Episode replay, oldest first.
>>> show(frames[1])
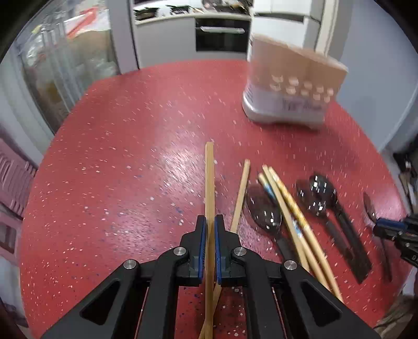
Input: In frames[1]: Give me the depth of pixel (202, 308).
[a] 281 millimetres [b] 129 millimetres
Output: b
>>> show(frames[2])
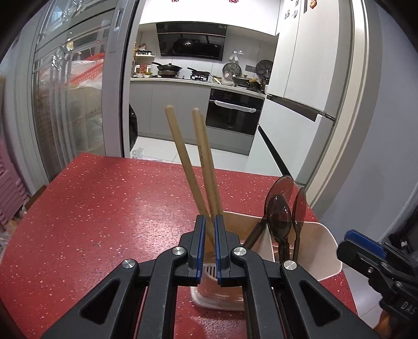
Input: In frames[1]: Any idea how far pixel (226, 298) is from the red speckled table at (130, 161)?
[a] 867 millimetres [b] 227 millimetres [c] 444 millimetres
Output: b
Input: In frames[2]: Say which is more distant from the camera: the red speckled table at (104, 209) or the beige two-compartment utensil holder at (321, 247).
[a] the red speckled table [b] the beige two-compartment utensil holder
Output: a
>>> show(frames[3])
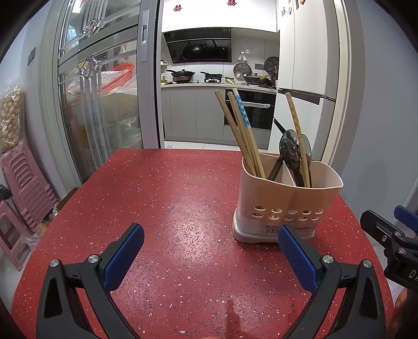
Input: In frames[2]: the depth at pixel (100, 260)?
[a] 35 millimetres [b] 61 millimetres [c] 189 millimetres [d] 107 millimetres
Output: c
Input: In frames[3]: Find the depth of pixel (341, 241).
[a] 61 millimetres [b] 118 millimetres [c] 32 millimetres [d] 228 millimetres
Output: d
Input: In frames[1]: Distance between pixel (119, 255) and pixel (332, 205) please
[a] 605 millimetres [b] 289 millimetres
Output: b
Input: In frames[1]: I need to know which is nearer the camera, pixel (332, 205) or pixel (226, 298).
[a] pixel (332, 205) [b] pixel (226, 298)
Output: b
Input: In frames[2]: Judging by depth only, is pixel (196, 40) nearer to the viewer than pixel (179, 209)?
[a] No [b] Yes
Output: a
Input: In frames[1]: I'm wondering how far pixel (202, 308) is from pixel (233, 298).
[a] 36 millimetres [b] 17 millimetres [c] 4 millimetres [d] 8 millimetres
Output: a
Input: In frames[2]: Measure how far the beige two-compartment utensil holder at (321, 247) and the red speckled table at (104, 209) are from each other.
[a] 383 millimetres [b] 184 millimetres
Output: a
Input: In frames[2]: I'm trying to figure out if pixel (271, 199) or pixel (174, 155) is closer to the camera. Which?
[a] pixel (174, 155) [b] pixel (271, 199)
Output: b
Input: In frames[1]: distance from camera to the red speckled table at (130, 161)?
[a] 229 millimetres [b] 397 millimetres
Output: a
